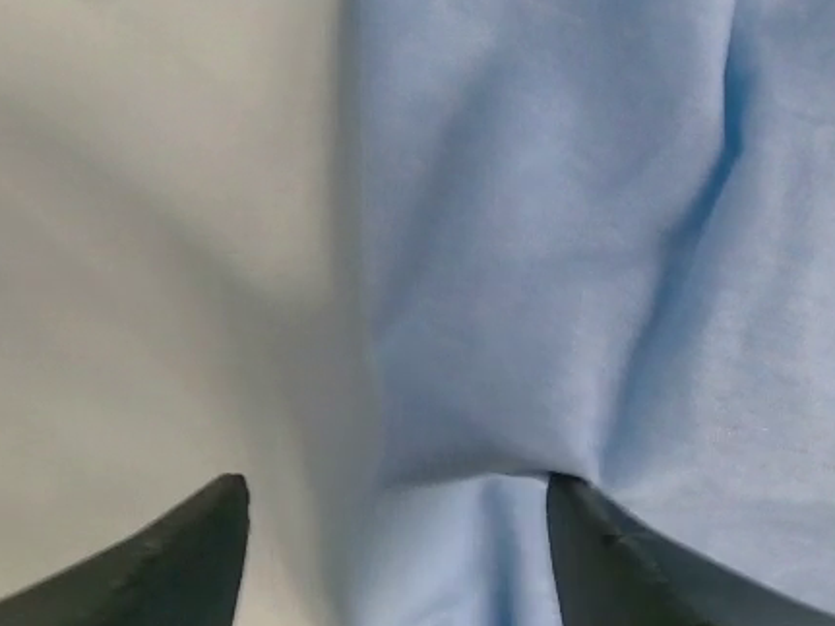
How far ahead of the fingertips, along the gripper's axis, is the blue cloth at 692,173?
(1) 0.8 inches (2) 1.5 inches
(2)
Side of the blue cloth at 692,173 with respect to the end effector: left or right?
(1) left (2) right
(2)
